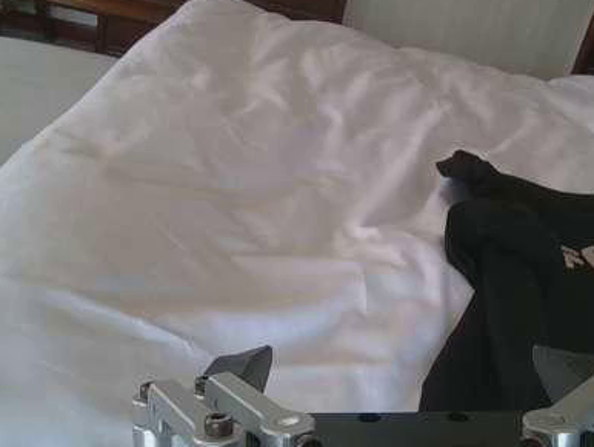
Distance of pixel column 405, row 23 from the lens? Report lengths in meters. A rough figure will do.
I'd say 3.5 meters.
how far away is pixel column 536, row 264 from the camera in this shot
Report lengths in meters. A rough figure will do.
It's 0.5 meters away.
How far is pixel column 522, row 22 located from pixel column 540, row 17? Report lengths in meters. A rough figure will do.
Around 0.1 meters, point to point.
